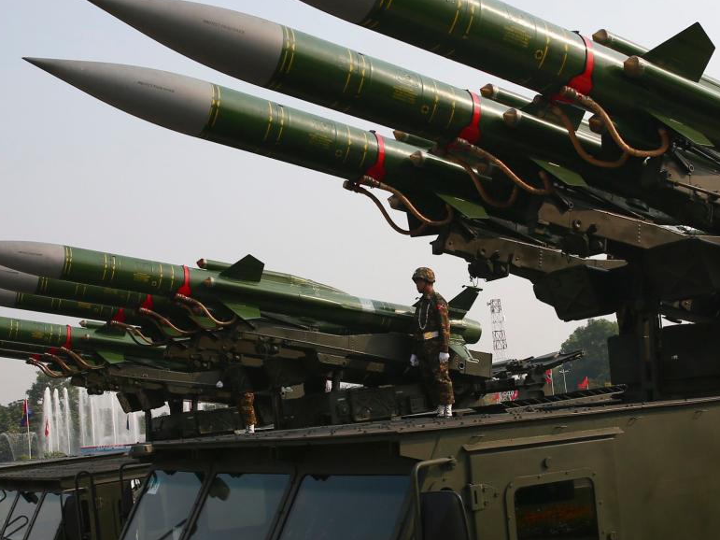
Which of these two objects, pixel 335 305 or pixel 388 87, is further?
pixel 335 305

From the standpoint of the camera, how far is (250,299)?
44.1 feet

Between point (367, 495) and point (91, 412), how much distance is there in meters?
34.8

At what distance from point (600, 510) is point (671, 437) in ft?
1.39

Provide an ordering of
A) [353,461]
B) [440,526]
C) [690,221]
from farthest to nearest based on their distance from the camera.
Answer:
1. [690,221]
2. [353,461]
3. [440,526]

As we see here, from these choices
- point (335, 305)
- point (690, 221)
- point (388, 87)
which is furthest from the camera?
point (335, 305)

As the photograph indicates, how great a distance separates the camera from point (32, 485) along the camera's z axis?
8304mm

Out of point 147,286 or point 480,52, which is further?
point 147,286

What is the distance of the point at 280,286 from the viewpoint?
44.4 feet

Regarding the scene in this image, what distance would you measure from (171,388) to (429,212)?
9596 millimetres

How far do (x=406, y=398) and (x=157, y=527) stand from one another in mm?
9615

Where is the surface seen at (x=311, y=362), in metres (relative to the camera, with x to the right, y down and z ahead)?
(-0.63, 1.22, 13.43)

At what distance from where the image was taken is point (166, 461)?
14.1 feet

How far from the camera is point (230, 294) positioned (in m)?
13.5

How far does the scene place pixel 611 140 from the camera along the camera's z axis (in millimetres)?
6929

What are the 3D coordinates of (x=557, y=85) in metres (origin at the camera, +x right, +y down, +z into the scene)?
(1.35, -1.26, 6.84)

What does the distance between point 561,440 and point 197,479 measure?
5.13 ft

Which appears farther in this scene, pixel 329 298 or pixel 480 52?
pixel 329 298

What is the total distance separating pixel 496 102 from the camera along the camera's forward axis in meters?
8.16

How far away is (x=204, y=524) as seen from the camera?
12.4 ft

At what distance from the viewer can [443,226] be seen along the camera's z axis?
28.7 feet

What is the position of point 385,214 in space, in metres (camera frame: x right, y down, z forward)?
(0.22, -0.49, 8.92)

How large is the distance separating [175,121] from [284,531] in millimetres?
5614
